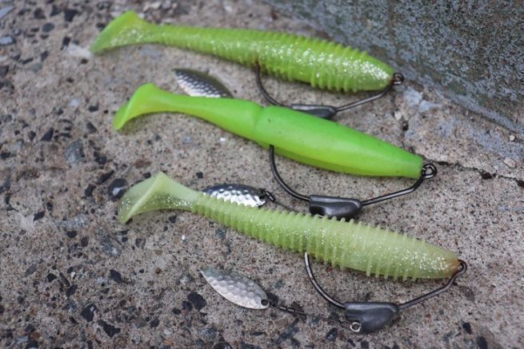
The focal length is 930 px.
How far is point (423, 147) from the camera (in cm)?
35.4
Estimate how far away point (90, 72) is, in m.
0.399
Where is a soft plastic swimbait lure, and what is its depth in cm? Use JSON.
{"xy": [301, 232], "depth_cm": 32.2}
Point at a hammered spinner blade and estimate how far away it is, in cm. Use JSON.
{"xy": [236, 288], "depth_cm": 32.6}
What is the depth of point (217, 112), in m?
0.365
